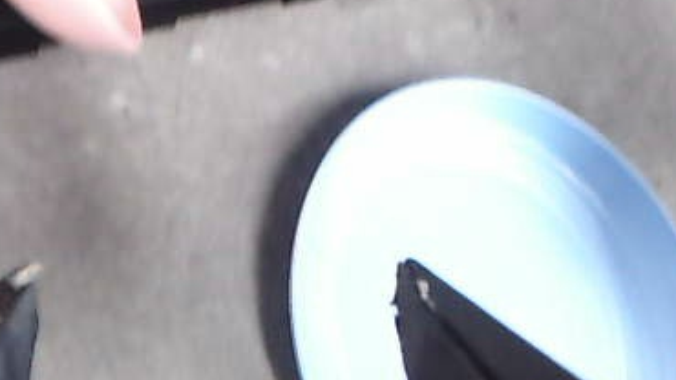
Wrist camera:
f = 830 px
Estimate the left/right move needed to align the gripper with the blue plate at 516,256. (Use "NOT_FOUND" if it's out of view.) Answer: 13.1 centimeters to the right.
